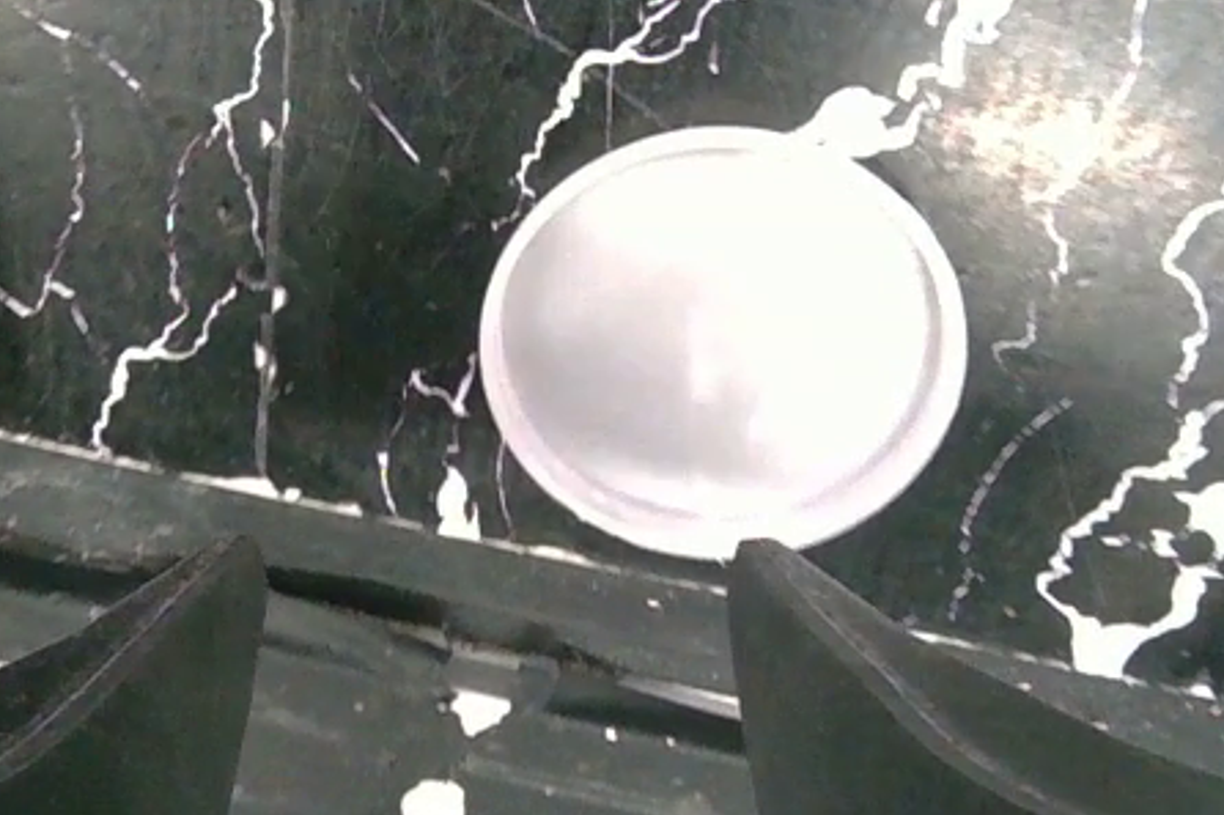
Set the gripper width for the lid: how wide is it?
My estimate is 2.7in.
